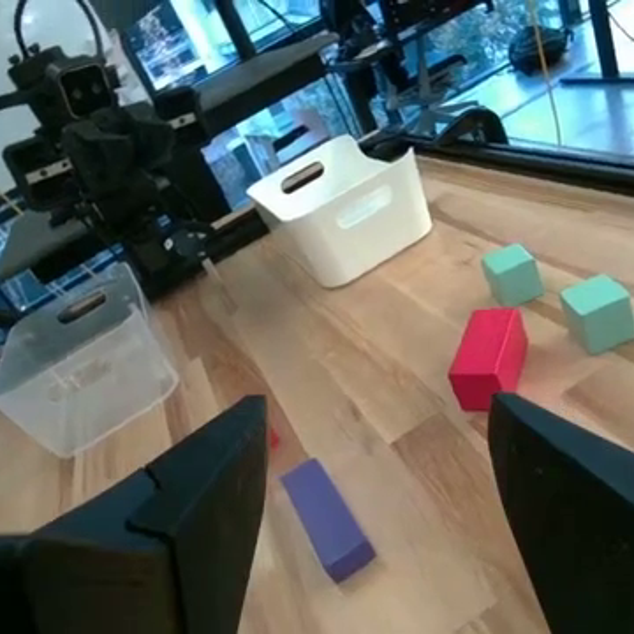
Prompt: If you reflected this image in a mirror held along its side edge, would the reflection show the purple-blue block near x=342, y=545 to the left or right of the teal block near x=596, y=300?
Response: Right

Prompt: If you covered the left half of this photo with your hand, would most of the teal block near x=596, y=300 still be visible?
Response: Yes

